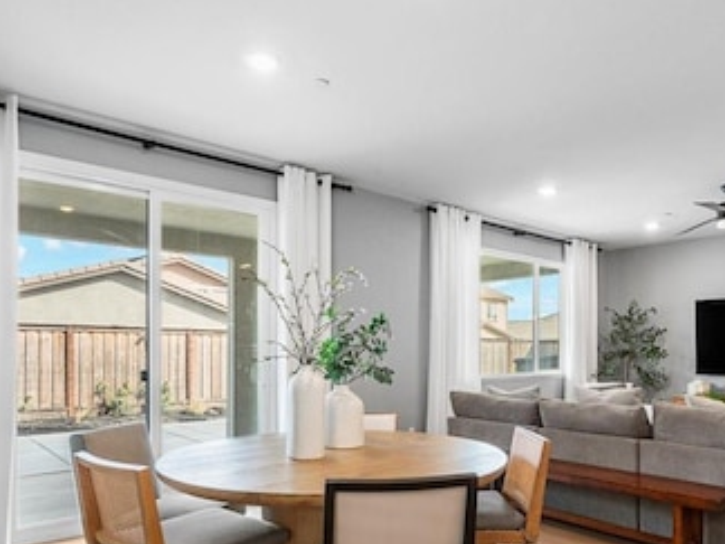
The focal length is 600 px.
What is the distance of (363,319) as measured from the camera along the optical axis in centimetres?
499

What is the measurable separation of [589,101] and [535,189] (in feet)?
5.87

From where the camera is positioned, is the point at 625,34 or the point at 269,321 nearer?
the point at 625,34

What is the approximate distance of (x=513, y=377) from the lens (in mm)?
6328

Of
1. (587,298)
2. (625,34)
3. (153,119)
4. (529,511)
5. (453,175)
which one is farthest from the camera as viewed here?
(587,298)

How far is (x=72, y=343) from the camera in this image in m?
3.78

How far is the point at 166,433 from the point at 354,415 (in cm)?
187

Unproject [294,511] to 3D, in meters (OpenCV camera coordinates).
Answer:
(-0.25, 0.92, 2.21)

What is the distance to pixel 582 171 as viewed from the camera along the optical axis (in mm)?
4463

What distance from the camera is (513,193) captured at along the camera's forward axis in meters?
5.16

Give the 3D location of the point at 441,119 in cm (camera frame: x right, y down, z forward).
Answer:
(48, -86, 359)

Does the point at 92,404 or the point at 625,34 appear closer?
the point at 625,34

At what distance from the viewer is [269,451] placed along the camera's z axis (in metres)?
2.51

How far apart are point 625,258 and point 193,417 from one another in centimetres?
585

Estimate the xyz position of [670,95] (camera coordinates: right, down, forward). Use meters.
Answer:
(1.61, -0.90, 3.11)

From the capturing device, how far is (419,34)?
2.66 metres

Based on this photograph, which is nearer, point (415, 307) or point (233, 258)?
point (233, 258)

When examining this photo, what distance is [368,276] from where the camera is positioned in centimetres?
503

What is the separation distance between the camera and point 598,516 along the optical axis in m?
3.36

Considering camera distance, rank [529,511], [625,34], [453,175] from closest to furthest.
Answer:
[529,511]
[625,34]
[453,175]

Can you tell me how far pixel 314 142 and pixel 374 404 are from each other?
2.23m

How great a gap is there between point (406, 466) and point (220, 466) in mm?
692

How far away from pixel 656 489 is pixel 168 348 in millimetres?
3101
